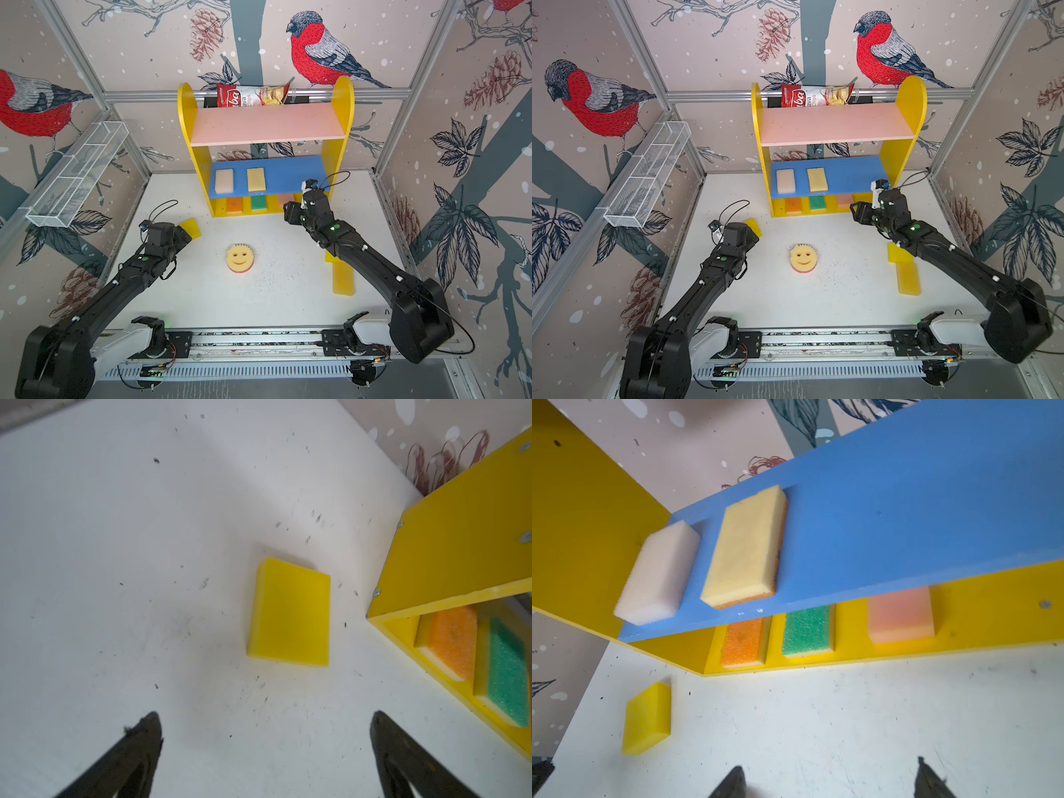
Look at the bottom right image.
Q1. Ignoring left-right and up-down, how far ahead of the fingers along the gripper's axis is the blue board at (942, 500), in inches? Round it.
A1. 6 in along the approach axis.

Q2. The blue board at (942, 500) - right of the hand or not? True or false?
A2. true

